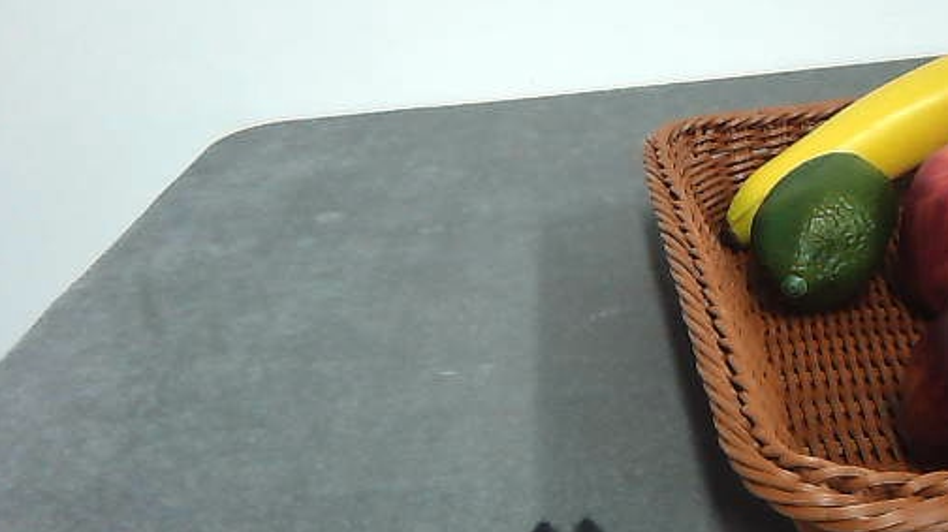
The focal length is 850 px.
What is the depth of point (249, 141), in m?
0.681
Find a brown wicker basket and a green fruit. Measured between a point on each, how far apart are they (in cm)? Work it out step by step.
Brown wicker basket: at (802, 388), depth: about 32.7 cm
Green fruit: at (826, 222), depth: about 34.0 cm
Gap in the image plane: about 6.6 cm
Depth gap = 34.0 - 32.7 = 1.3 cm
Straight-line distance = sqrt(gap in the image plane^2 + depth gap^2) = sqrt(6.6^2 + 1.3^2) = 6.7 cm
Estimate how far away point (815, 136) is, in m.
0.405
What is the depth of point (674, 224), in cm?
33.9
